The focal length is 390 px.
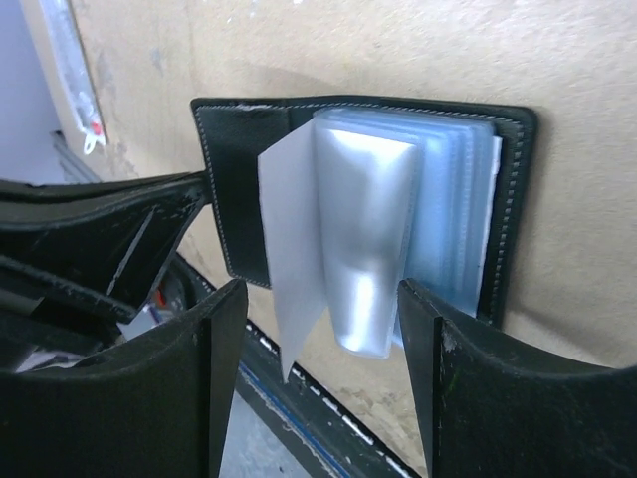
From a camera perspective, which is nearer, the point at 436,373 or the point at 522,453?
the point at 522,453

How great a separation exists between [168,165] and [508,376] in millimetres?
314

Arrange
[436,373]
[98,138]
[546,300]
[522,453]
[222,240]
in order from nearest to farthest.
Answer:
[522,453]
[436,373]
[546,300]
[222,240]
[98,138]

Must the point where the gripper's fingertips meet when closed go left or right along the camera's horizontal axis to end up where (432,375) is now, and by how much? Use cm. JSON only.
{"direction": "right", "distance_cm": 3.0}

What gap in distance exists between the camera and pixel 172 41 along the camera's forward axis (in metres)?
0.242

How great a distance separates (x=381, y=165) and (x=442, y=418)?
0.267ft

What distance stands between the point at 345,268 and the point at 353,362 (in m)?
0.092

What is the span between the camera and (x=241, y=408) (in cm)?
40.2

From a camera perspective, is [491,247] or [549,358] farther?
[491,247]

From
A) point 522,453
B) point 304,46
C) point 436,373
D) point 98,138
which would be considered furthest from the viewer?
point 98,138

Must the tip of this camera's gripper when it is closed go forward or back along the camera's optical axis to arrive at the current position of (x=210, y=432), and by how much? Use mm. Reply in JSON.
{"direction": "back", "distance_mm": 48}

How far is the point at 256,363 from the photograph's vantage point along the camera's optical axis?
335mm

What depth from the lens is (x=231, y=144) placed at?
0.190m

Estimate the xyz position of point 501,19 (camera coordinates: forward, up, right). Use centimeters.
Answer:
(11.0, 6.4, 5.0)

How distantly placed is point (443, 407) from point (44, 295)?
0.160m

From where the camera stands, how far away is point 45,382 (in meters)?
0.044

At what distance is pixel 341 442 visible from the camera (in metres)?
0.278

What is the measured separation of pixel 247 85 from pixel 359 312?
131 mm

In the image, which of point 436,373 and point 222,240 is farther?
point 222,240

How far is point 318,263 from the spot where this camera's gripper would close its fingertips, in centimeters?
2.9

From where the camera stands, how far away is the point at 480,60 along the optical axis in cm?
11.8

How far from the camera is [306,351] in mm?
272

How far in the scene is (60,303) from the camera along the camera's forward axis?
18.1cm

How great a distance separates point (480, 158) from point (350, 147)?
45 mm

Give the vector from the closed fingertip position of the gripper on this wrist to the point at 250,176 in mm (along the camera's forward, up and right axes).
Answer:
(43, 49, -36)

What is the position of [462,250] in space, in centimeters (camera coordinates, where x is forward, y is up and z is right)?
(13.8, -0.2, 4.8)

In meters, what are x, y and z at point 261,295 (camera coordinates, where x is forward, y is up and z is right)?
(0.289, -0.038, -0.047)
